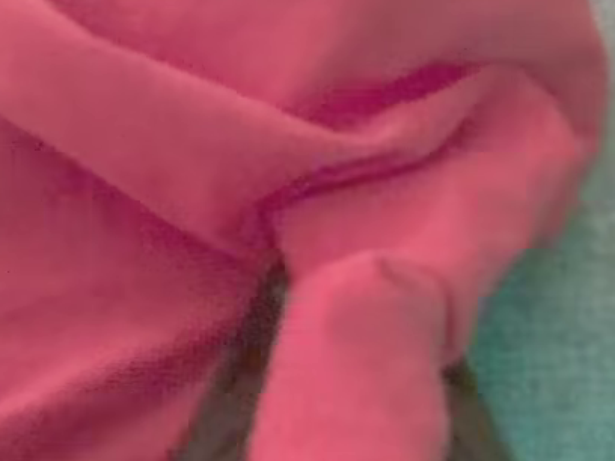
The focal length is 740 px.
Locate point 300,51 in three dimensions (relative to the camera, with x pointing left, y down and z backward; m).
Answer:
(0.001, -0.020, -0.082)

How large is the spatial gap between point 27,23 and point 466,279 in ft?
0.179

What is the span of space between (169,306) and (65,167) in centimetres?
2.0

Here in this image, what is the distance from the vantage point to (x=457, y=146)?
0.282 ft

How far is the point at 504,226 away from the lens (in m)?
0.081

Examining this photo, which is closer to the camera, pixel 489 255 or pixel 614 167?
pixel 489 255

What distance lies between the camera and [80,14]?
8.8 cm

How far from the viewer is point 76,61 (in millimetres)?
80

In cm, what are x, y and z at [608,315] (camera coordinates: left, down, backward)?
(-3.7, 1.1, -9.1)

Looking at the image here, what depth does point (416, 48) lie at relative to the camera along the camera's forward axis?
83mm

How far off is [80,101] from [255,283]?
0.029 m

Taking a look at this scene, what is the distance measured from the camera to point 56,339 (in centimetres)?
8.2

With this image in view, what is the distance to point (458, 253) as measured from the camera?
0.078 metres

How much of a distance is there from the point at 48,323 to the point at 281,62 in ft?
0.127

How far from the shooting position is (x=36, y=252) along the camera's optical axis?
8.5cm

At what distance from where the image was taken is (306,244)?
8.4cm

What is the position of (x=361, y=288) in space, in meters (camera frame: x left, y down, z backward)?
(-0.005, 0.005, -0.070)
